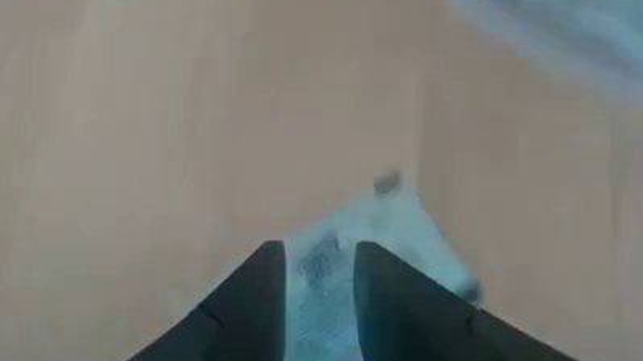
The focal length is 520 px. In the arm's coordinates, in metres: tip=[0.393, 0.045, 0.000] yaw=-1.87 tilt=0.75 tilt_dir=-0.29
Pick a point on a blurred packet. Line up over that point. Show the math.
Blurred packet: pixel (321, 316)
Spot straight below the gripper: (317, 288)
Error right in the picture ≈ 0.001 m
Error up in the picture ≈ -0.007 m
Picture right, in the arm's axes = (cos(yaw), sin(yaw)) = (cos(-1.87), sin(-1.87)) = (-0.295, -0.956)
Picture up, in the arm's axes = (-sin(yaw), cos(yaw)) = (0.956, -0.295)
Move = error right × picture right + error up × picture up = 0.001 × (-0.295, -0.956) + (-0.007) × (0.956, -0.295) = (-0.007, 0.001) m
New position = tip + move = (0.393, 0.045) + (-0.007, 0.001) = (0.386, 0.046) m
Length of the move = √((-0.007)² + 0.001²) = 0.007 m
Lined up to begin with (within 0.02 m)? 0.007 < 0.02, so yes
